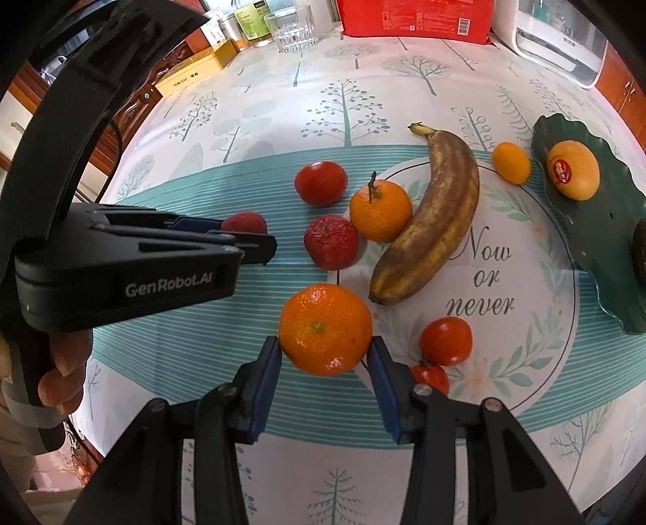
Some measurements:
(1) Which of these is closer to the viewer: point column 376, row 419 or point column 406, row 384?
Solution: point column 406, row 384
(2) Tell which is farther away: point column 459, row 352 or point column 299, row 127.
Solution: point column 299, row 127
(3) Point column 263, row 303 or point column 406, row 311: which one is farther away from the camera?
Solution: point column 263, row 303
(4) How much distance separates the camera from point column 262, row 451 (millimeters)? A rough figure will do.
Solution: approx. 139 mm
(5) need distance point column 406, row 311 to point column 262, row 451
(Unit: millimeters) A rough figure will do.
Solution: approx. 139 mm
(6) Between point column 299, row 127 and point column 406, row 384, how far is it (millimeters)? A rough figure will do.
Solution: approx. 239 mm
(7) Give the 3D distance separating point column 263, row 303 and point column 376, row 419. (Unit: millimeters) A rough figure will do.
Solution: approx. 108 mm
